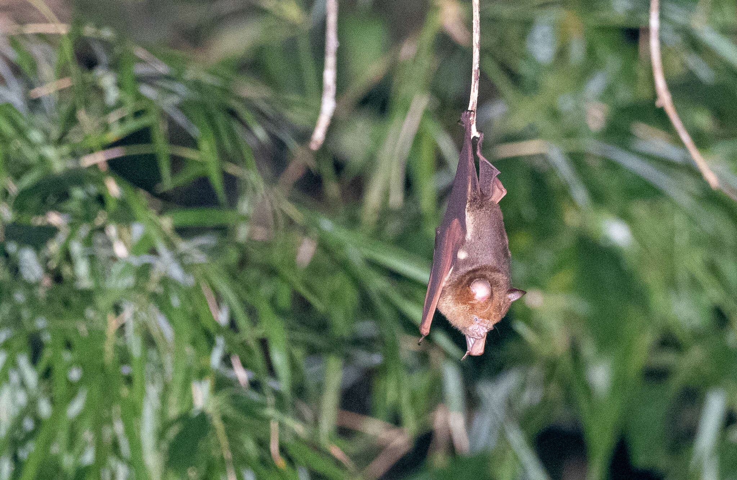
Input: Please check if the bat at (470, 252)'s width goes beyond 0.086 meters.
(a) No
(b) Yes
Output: a
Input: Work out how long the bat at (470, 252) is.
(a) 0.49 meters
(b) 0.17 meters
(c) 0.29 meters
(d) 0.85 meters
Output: b
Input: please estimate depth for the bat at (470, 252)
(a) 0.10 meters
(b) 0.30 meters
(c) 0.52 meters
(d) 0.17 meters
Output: c
